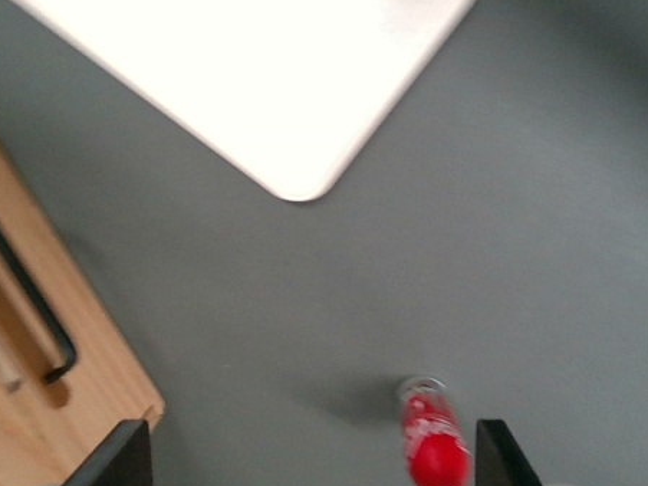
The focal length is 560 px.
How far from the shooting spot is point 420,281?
54.5cm

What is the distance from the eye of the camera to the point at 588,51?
49.5cm

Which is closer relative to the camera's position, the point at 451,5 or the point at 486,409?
the point at 451,5

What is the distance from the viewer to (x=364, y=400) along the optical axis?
1.883ft

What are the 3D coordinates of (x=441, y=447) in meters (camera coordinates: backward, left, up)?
(-0.447, -0.096, -0.166)

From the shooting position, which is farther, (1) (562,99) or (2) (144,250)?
(2) (144,250)

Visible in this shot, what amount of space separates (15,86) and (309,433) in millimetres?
445

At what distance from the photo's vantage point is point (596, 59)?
49.6cm

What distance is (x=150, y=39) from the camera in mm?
505

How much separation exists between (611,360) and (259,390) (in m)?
0.36

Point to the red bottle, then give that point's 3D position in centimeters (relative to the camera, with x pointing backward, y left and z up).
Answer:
(434, 453), at (-44.3, -8.9, -17.0)

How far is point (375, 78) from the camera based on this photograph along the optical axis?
0.51 metres

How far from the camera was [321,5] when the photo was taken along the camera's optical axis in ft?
1.62

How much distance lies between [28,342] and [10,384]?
4.1 cm

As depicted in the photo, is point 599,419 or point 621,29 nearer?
point 621,29

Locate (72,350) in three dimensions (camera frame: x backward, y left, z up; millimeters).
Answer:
(-433, 194, -83)

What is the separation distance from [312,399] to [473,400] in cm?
16.7

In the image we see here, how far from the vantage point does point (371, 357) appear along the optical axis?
56.4cm
